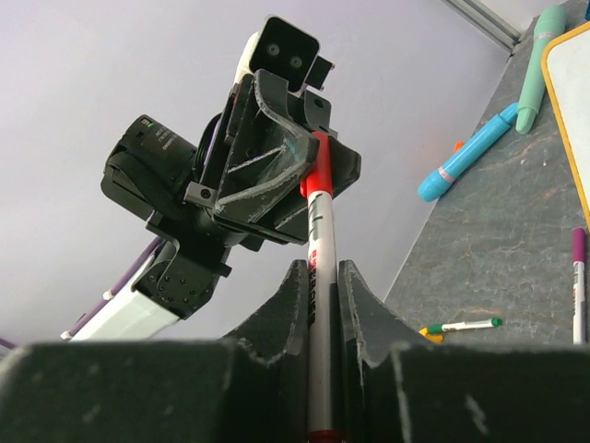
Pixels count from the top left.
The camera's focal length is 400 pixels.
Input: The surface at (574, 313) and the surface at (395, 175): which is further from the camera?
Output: The surface at (395, 175)
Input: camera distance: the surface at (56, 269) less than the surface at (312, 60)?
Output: No
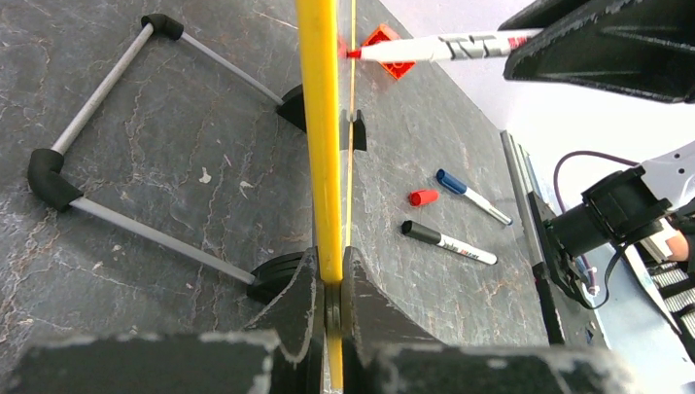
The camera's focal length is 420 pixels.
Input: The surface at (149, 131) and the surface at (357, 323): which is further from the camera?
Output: The surface at (149, 131)
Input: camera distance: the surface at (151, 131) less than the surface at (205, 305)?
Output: No
